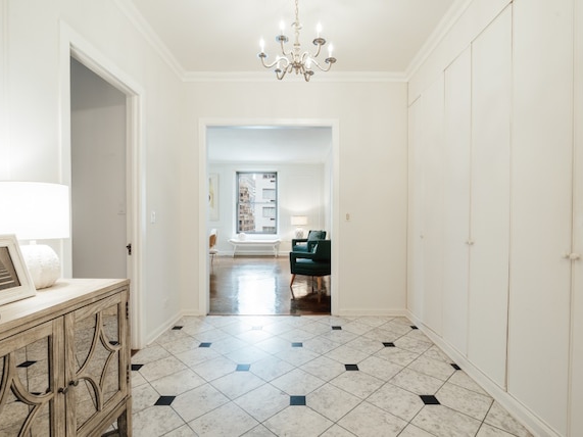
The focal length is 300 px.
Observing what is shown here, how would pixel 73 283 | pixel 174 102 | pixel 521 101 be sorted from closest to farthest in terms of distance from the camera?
pixel 73 283 < pixel 521 101 < pixel 174 102

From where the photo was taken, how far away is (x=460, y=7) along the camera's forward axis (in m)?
2.36

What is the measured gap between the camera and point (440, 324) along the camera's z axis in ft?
8.89

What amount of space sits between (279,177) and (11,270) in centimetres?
820

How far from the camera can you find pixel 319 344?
279 cm

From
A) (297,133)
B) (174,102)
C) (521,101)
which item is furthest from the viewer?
(297,133)

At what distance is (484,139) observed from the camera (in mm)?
2088

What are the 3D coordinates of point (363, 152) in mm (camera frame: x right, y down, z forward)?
(877, -794, 3565)

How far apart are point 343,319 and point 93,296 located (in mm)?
2789

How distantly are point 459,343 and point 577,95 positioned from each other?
1.88m

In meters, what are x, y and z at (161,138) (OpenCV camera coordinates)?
(-1.34, -0.83, 3.09)

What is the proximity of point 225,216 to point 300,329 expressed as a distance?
6411 millimetres

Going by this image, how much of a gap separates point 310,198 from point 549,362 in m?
7.67

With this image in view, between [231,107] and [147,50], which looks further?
[231,107]

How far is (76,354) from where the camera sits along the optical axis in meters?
1.15

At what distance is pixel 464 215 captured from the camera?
2.33 m

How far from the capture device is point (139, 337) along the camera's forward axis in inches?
106

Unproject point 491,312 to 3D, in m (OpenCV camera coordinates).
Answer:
(1.37, 0.65, 2.00)

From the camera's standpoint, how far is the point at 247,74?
3.52 meters

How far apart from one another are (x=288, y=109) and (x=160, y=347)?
286 centimetres

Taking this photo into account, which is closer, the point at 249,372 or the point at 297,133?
the point at 249,372

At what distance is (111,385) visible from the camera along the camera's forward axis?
1396 mm

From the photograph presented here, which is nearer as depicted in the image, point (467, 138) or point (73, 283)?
point (73, 283)
